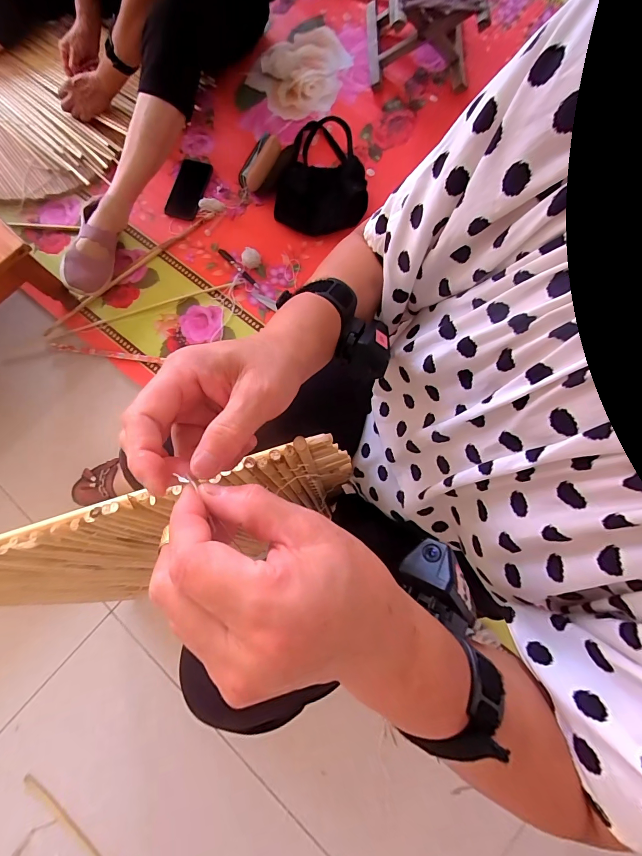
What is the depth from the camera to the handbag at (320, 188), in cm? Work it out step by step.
Edge pixels: (323, 117), (322, 236)
Physical size across the view ≈ 28.8 cm
Size in the image = √((323 − 322)² + (236 − 117)²) = 119 px
Focal length ≈ 370 px
Distance from the camera = focal length × physical size ÷ size in the image = 370 × 28.8 ÷ 119 = 89.5 cm
